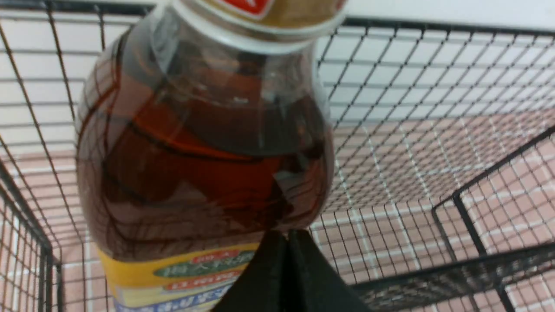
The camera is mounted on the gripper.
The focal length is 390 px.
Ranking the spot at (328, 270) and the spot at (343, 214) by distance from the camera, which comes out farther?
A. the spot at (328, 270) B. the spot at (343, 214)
B.
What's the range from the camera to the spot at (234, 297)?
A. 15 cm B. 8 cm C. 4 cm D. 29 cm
B.
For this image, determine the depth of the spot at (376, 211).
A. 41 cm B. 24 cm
A.
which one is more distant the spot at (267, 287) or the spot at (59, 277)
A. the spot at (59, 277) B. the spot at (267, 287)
A.
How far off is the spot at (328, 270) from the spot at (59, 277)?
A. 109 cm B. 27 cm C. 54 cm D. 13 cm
B.
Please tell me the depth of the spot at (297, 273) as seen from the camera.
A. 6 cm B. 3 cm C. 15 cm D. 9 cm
D.
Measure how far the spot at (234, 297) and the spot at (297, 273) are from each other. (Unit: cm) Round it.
2 cm
